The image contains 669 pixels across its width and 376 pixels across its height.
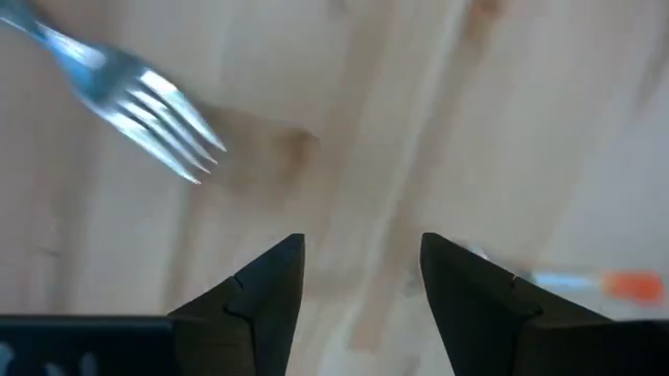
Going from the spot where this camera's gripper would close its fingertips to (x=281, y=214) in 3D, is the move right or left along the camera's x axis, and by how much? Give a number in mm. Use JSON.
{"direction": "left", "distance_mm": 33}

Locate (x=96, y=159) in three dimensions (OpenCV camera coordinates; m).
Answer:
(-0.087, -0.011, 0.121)

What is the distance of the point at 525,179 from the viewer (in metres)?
0.16

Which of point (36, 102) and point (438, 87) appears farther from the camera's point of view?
point (438, 87)

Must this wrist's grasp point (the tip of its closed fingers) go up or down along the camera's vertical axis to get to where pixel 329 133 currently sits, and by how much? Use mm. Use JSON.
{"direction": "up", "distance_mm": 42}

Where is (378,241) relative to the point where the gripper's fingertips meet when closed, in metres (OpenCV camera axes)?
(0.009, 0.004, 0.044)

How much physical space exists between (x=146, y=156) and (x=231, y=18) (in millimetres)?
59

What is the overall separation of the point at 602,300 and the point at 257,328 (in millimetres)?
217

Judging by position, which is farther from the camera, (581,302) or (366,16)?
(581,302)

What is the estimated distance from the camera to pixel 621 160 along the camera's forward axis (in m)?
0.17

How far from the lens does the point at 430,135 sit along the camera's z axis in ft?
0.48

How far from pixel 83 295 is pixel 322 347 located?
102 mm

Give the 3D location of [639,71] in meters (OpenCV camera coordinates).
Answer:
(0.148, -0.058, 0.164)

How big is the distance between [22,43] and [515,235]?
21.3 cm

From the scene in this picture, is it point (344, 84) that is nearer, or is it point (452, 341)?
point (452, 341)

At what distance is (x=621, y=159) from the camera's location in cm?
17.3

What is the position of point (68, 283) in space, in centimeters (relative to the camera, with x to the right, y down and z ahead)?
(-10.3, 3.6, 12.9)

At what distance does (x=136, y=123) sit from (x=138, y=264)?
0.06m

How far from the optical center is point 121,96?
11.8 centimetres

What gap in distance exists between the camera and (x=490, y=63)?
0.15 m

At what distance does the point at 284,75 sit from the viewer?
0.13m

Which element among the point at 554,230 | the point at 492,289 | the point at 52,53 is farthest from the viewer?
the point at 554,230

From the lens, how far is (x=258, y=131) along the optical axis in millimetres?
131

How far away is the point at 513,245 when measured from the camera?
17.1 cm

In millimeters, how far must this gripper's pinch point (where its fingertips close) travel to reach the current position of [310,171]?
45

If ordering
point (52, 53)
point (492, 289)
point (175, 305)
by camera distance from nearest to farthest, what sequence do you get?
point (492, 289)
point (52, 53)
point (175, 305)

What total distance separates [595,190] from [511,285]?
0.14 meters
